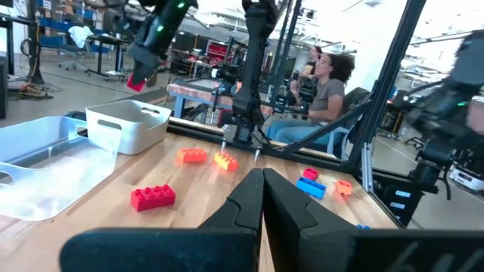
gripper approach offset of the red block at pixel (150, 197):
0.24 meters
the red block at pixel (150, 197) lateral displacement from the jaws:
Left: 0.16 meters
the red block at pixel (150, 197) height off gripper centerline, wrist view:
Down: 0.17 meters
